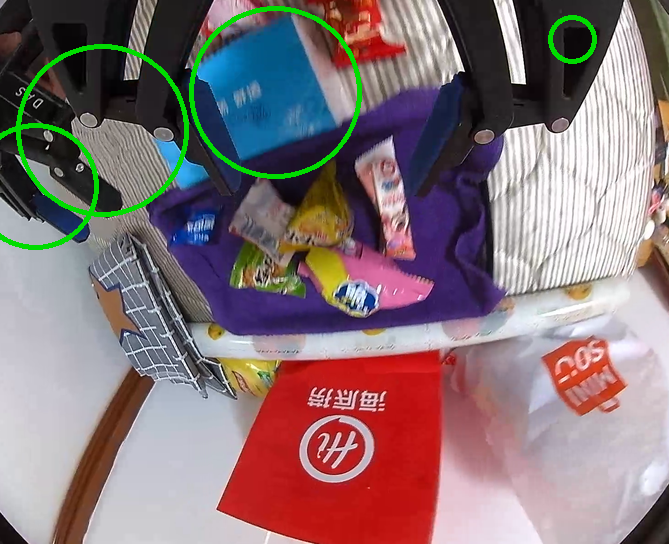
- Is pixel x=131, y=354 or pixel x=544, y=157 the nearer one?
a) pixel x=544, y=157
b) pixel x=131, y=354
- a
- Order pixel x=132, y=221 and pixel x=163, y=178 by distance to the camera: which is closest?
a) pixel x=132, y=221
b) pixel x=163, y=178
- b
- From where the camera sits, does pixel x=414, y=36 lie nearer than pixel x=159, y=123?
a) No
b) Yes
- a
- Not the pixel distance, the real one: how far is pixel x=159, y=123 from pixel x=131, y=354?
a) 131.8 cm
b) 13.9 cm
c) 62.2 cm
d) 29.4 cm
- c
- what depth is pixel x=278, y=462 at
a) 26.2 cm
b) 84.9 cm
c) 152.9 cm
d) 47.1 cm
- a
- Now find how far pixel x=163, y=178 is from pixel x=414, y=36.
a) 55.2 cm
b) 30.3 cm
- b
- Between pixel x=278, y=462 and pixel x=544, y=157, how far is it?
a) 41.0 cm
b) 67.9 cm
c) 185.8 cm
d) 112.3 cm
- a
